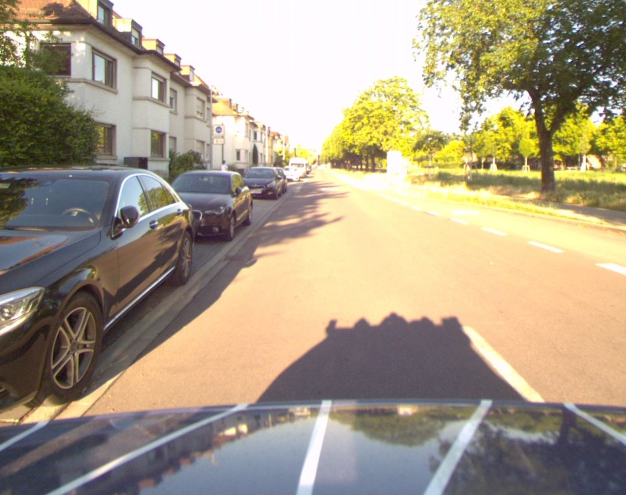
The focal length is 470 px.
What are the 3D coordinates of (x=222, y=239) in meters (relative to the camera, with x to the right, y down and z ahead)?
(-1.73, -0.20, 9.30)

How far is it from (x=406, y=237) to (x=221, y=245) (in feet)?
13.2

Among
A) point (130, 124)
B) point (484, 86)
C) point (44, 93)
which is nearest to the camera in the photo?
point (44, 93)

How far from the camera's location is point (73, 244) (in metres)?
3.98

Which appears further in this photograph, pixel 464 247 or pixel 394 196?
pixel 394 196

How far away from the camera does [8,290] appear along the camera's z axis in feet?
9.82

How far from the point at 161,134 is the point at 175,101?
5470 millimetres

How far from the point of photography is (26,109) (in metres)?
9.34

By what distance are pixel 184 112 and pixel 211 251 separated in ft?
81.1

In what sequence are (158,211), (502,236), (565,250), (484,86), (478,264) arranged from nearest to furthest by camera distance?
(158,211), (478,264), (565,250), (502,236), (484,86)

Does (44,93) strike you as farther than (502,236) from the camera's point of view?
Yes

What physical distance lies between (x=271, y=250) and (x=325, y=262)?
1.55 metres

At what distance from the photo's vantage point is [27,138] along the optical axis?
9.41m

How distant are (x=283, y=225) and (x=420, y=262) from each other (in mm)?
5816

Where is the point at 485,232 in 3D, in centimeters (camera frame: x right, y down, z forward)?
(401, -37, 1088)

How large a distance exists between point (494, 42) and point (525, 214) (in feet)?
22.1

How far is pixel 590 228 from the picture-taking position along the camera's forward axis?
34.0 ft

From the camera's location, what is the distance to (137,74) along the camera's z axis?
22.5 metres

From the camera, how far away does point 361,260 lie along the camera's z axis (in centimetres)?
833

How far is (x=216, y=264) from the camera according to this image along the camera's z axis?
8.37m

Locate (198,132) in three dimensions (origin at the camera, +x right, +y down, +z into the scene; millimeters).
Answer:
(-7961, -8067, 32404)

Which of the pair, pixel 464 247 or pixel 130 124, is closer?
pixel 464 247

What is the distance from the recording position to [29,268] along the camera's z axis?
3430 mm
